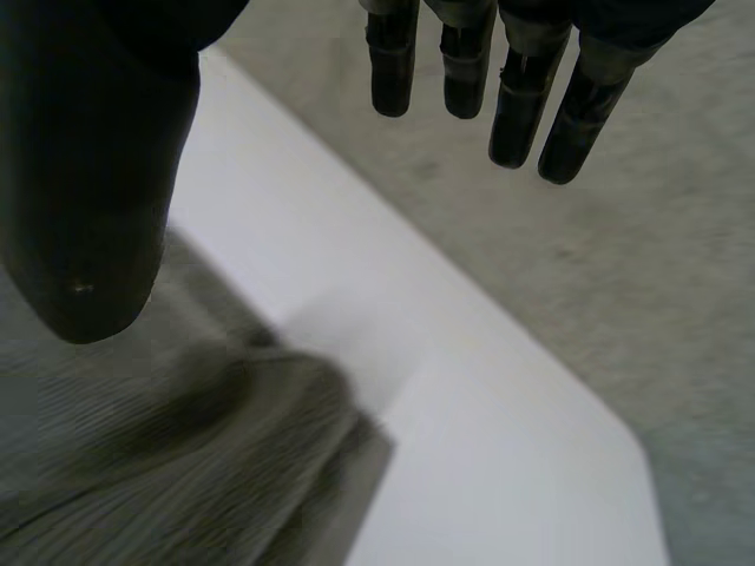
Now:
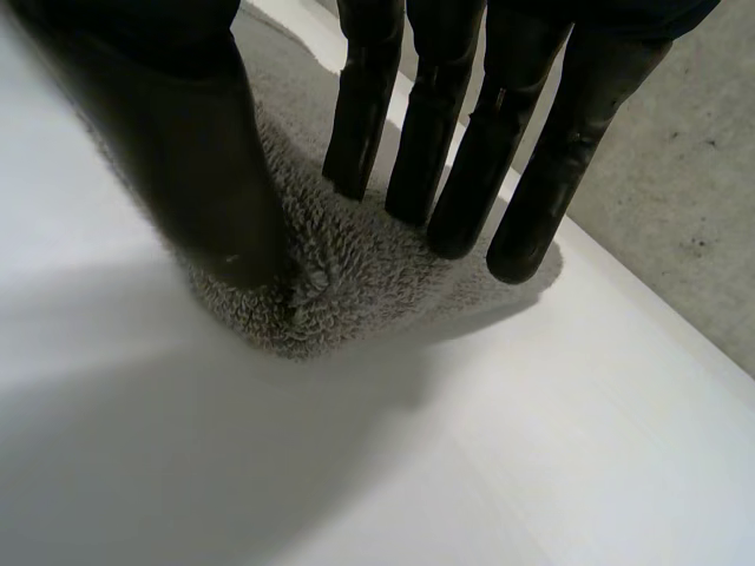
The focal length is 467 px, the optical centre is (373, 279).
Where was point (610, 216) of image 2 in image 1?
[356, 142]
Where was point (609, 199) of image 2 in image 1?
[354, 125]
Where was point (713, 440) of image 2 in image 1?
[391, 344]
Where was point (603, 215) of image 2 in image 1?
[351, 141]
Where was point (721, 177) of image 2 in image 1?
[439, 101]
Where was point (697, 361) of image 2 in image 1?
[412, 274]
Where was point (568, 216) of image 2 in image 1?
[321, 143]
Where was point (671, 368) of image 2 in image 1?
[373, 285]
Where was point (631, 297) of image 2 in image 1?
[360, 221]
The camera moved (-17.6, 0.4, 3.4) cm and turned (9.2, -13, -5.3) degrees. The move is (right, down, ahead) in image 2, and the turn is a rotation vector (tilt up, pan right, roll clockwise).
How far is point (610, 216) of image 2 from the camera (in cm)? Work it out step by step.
Same point in image 1: (356, 142)
Lens distortion: small
Corrected for the turn = (356, 142) rotated by (-9.2, 13, 5.3) degrees = (471, 223)
Disparity in x = 471 − 610 = -139 px
Pixels from centre = 471 − 373 = 98 px
Depth = (focal length × move right − pixels from centre × move ahead) ÷ disparity = (467 × (-17.6) − 98 × 3.4) ÷ (-139) = (-8219.2 − 333.2) ÷ (-139) = -8552.4 ÷ (-139) = 61.5 cm
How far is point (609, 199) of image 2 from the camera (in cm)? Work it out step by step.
Same point in image 1: (354, 125)
Lens distortion: small
Corrected for the turn = (354, 125) rotated by (-9.2, 13, 5.3) degrees = (470, 206)
Disparity in x = 470 − 609 = -139 px
Pixels from centre = 470 − 373 = 97 px
Depth = (focal length × move right − pixels from centre × move ahead) ÷ disparity = (467 × (-17.6) − 97 × 3.4) ÷ (-139) = (-8219.2 − 329.8) ÷ (-139) = -8549 ÷ (-139) = 61.5 cm
